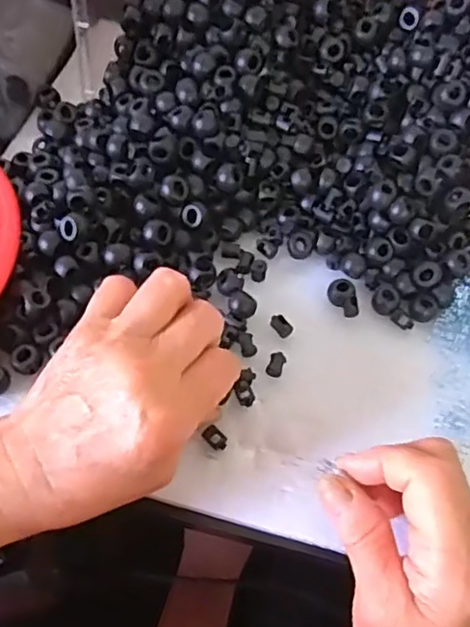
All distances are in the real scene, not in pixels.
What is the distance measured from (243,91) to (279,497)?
264 millimetres

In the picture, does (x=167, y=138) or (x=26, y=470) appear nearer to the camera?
(x=26, y=470)

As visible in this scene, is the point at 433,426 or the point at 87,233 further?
the point at 87,233

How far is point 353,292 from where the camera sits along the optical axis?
0.379m

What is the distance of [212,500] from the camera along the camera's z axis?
317 millimetres

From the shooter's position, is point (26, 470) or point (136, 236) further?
point (136, 236)

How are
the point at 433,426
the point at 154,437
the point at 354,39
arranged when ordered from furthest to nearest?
the point at 354,39 → the point at 433,426 → the point at 154,437

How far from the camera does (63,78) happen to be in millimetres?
502

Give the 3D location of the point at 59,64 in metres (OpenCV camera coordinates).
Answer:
(-0.136, -0.191, 0.499)

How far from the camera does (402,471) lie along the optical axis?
25.2cm

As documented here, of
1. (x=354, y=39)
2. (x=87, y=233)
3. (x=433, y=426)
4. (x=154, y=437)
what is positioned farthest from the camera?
(x=354, y=39)

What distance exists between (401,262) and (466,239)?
4.9cm

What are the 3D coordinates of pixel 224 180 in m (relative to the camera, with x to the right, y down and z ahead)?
(-0.006, -0.083, 0.397)

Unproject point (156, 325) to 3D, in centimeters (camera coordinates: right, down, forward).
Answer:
(-3.6, 0.6, 28.3)

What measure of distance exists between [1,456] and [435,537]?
19.0 centimetres

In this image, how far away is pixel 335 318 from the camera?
0.380 meters

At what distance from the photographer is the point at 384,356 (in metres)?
0.364

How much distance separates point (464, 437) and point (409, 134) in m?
0.200

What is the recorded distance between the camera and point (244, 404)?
34.2 cm

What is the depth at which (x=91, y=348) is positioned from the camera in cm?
27.6

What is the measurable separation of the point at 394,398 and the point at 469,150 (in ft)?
0.571

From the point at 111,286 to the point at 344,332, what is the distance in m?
0.151

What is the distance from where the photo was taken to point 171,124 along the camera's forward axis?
40.9 centimetres
